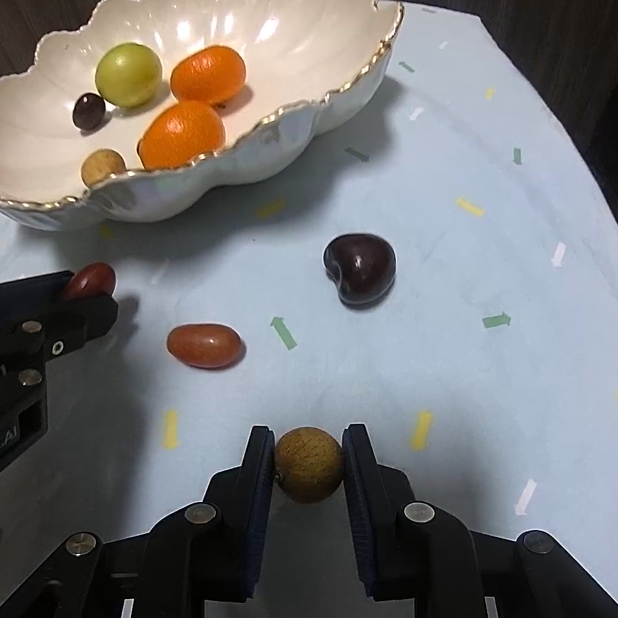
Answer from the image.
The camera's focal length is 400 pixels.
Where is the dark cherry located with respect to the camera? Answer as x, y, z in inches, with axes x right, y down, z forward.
(0.8, -1.0, 6.0)
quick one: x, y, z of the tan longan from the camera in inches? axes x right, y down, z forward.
(0.0, 1.4, 4.1)
